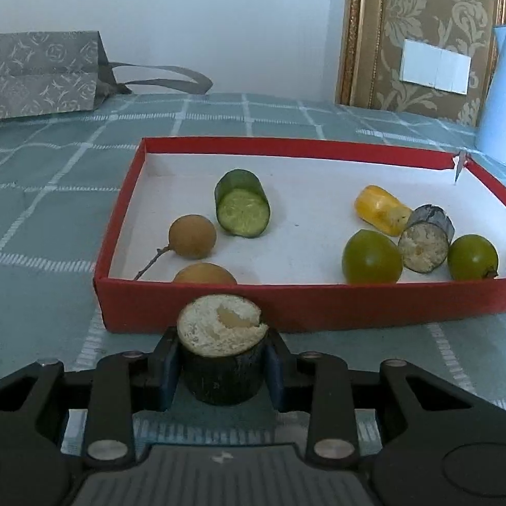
Relative position in the image: is the red tray seen at x=140, y=306 right or left of the cucumber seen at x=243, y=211? Answer: left
Is the cucumber narrower than a width of 0.07m? Answer: yes
In which direction, left or right, would the grey bag seen at x=34, y=71 need to slide to be horizontally centred in this wrist-camera image? Answer: right
Which way, closer to the camera or farther from it, must the grey bag seen at x=34, y=71 be carried to arrive at the cucumber? Answer: closer
From the camera's point of view, does the grey bag seen at x=34, y=71 need to move closer or farther to get to the red tray seen at x=140, y=306? Answer: closer
For the red tray seen at x=140, y=306 to reach the cucumber, which vertical direction in the image does it need to move? Answer: up
To get to the cucumber, what vertical direction in the photo does the grey bag seen at x=34, y=71 need to move in? Answer: down
